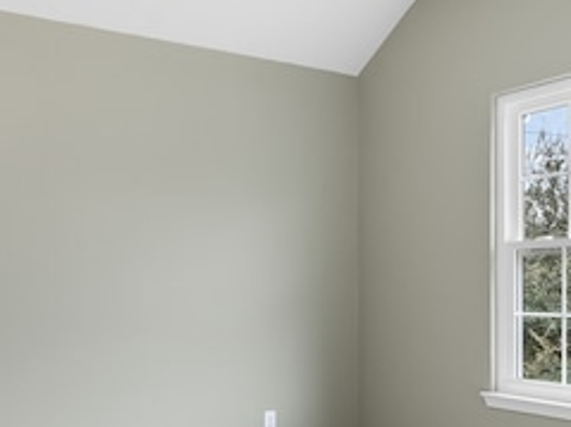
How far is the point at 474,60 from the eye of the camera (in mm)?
3867

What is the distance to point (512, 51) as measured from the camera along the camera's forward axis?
3.71m

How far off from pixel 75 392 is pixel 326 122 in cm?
212

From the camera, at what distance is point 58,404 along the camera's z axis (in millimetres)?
3186

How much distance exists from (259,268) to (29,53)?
1620 mm

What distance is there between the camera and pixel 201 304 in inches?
147

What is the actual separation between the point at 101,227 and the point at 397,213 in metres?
1.69

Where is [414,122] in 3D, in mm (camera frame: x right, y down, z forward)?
(662, -474, 4151)

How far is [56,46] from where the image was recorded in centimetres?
334

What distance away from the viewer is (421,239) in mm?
4059

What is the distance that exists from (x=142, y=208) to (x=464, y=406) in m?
1.90

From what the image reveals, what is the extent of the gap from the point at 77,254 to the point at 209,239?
0.75 meters

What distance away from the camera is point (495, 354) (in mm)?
3668

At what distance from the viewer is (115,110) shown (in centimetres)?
351

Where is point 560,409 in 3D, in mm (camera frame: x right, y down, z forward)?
(1177, 873, 3344)

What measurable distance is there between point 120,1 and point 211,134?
82 centimetres

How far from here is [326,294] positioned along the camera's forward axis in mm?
4241

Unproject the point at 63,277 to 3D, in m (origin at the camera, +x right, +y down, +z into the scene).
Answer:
(-1.05, 0.30, 3.26)

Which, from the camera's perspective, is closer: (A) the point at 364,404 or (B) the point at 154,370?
(B) the point at 154,370
